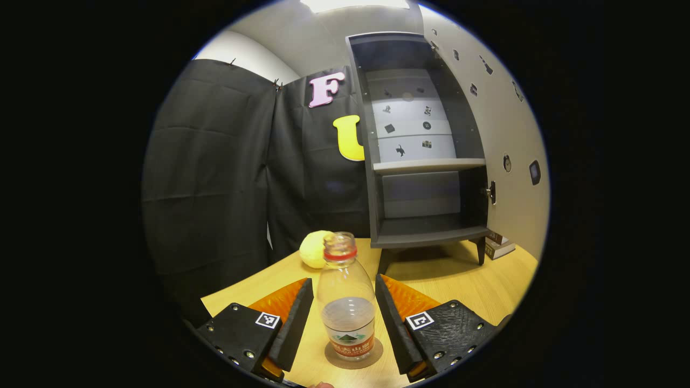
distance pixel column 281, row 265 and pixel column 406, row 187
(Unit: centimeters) Somewhere around 61.3 centimetres.
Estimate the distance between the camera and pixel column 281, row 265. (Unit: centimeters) Estimated at 58.9 centimetres.
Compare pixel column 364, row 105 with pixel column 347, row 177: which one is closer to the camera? Pixel column 364, row 105 sits closer.
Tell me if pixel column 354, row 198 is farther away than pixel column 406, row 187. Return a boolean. True
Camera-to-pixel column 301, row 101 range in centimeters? 105.2 centimetres from the camera.
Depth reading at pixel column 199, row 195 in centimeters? It's roughly 67.1 centimetres from the lens.
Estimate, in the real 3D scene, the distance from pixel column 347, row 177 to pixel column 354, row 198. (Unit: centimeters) It comes to 13.4 centimetres.
